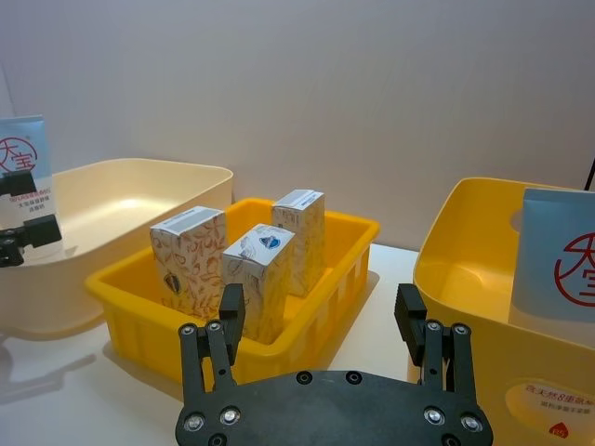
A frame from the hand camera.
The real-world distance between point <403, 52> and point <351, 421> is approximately 43 cm.
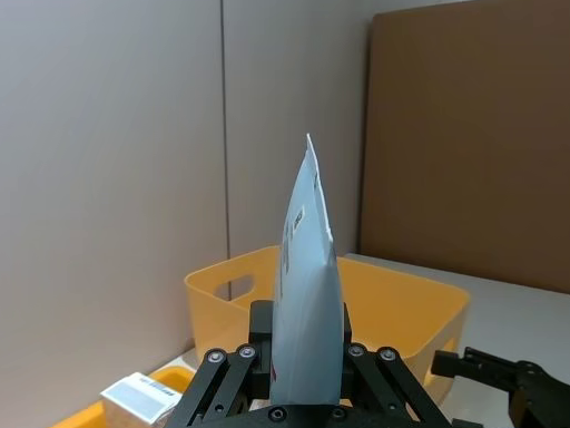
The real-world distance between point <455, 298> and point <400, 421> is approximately 42 cm.
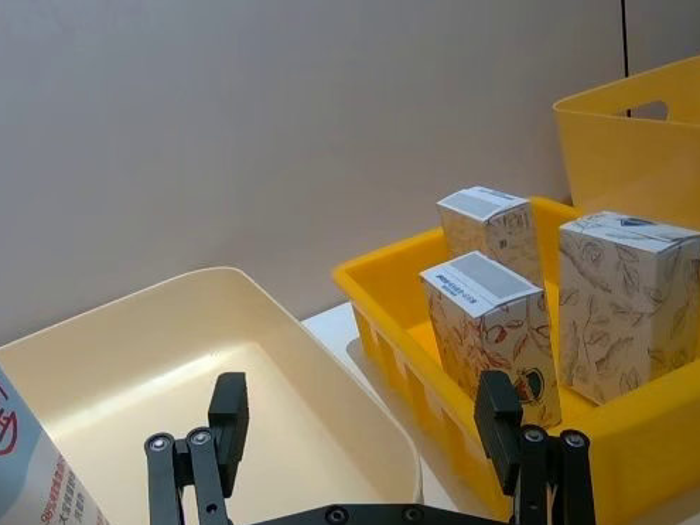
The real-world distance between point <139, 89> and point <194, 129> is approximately 5 cm.
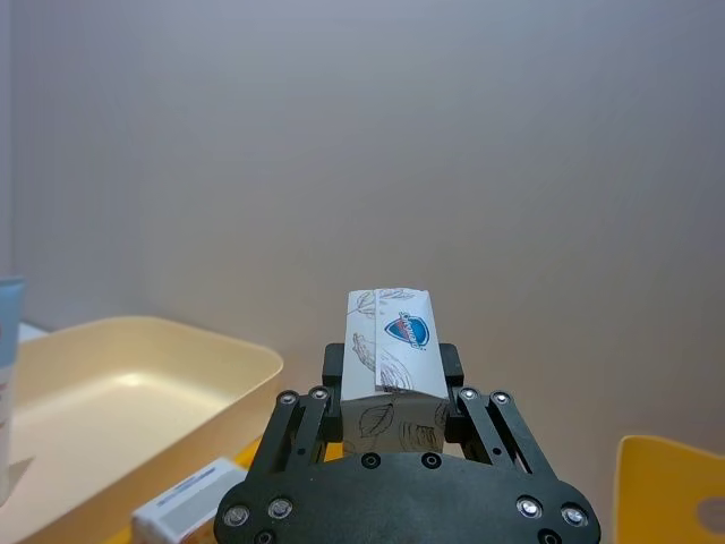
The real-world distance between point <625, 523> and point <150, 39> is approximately 70 cm.
